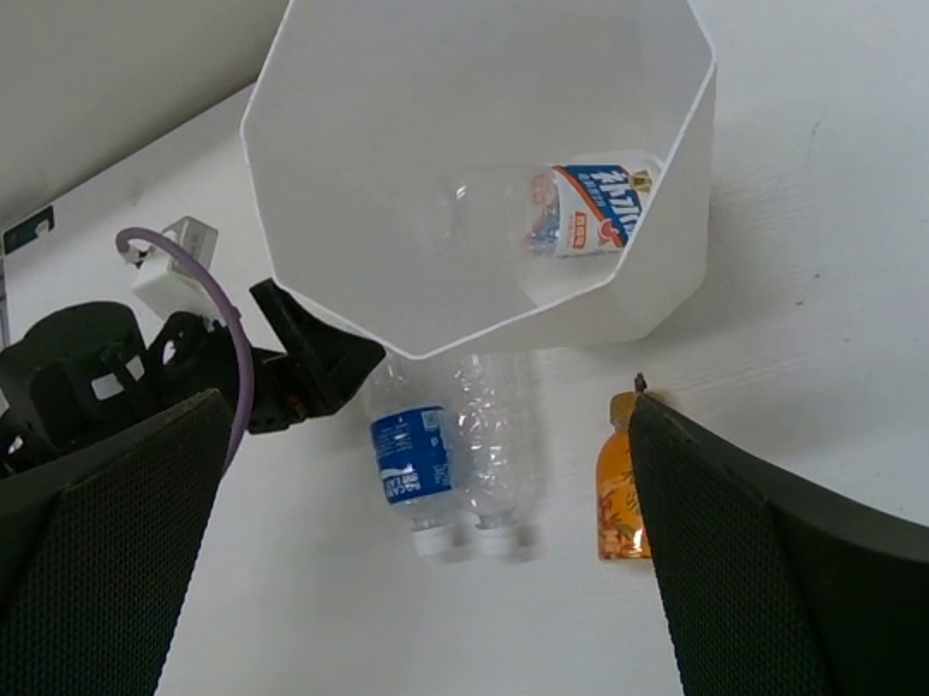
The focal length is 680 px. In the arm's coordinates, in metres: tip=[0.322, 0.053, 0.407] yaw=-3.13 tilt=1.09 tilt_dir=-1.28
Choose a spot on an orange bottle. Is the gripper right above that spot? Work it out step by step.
Orange bottle: at (620, 538)
Going straight down, the gripper lands at: (695, 419)
Gap right in the picture: about -0.040 m
Gap up in the picture: about -0.079 m
Picture right, in the arm's axes = (cos(yaw), sin(yaw)) = (cos(-3.13), sin(-3.13)) = (-1.000, -0.012)
Picture up, in the arm's axes = (-sin(yaw), cos(yaw)) = (0.012, -1.000)
Move = gap right * picture right + gap up * picture up = -0.040 * (-1.000, -0.012) + (-0.079) * (0.012, -1.000) = (0.039, 0.079) m
Target = tip + move = (0.322, 0.053) + (0.039, 0.079) = (0.361, 0.132) m
Length of the move = sqrt(0.039^2 + 0.079^2) = 0.088 m
Lined up (within 0.02 m)? 0.088 >= 0.02, so no
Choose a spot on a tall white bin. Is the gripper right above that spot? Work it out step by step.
Tall white bin: at (457, 36)
Going straight down, the gripper lands at: (695, 419)
Gap right in the picture: about -0.091 m
Gap up in the picture: about 0.214 m
Picture right, in the arm's axes = (cos(yaw), sin(yaw)) = (cos(-3.13), sin(-3.13)) = (-1.000, -0.012)
Picture up, in the arm's axes = (-sin(yaw), cos(yaw)) = (0.012, -1.000)
Move = gap right * picture right + gap up * picture up = -0.091 * (-1.000, -0.012) + 0.214 * (0.012, -1.000) = (0.094, -0.213) m
Target = tip + move = (0.322, 0.053) + (0.094, -0.213) = (0.416, -0.160) m
Length of the move = sqrt(0.094^2 + (-0.213)^2) = 0.233 m
Lined up (within 0.02 m)? 0.233 >= 0.02, so no
